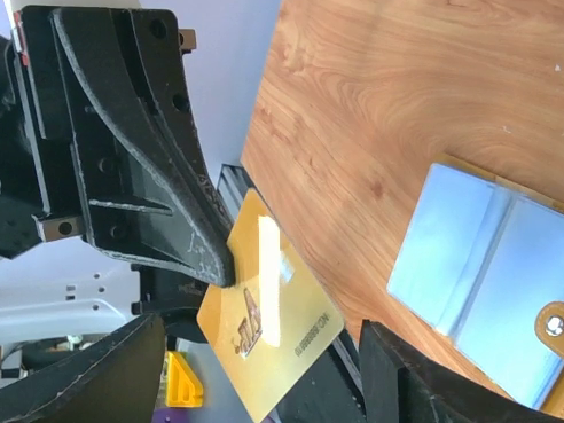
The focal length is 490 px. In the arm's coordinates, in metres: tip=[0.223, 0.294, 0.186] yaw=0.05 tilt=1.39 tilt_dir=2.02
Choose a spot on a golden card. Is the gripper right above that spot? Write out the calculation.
Golden card: at (268, 310)
Where the gripper would land: (284, 327)
Offset right in the picture ~ -0.007 m
Offset up in the picture ~ 0.006 m
Picture right, in the arm's axes = (cos(yaw), sin(yaw)) = (cos(0.05), sin(0.05)) = (0.999, 0.050)
Picture up, in the arm's axes = (-sin(yaw), cos(yaw)) = (-0.050, 0.999)
Move = offset right * picture right + offset up * picture up = -0.007 * (0.999, 0.050) + 0.006 * (-0.050, 0.999) = (-0.007, 0.006) m
Target = tip + move = (0.223, 0.294) + (-0.007, 0.006) = (0.216, 0.300) m
Length of the move = sqrt((-0.007)**2 + 0.006**2) = 0.009 m
Lined up (within 0.02 m)? 0.009 < 0.02, so yes
